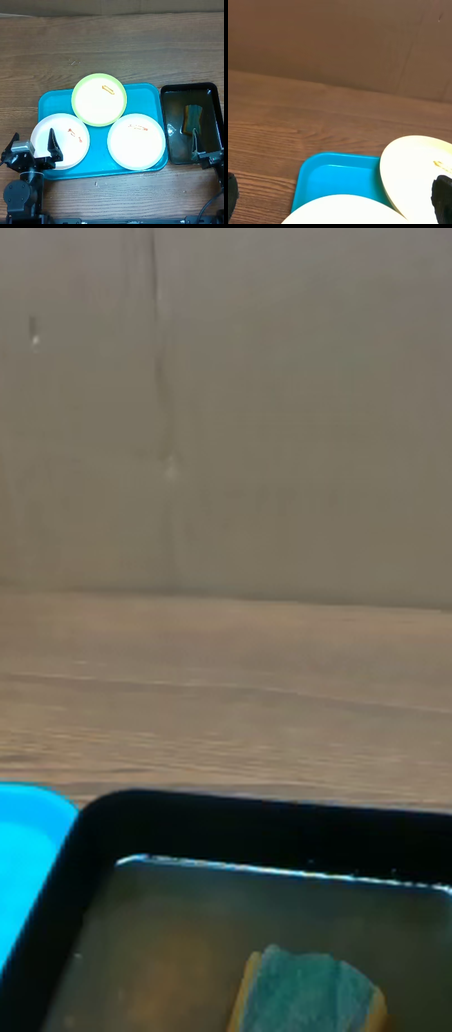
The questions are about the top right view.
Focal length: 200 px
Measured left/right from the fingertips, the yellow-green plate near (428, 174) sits 14.8 centimeters to the right.
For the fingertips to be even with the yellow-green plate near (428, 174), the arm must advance 17.4 centimeters.
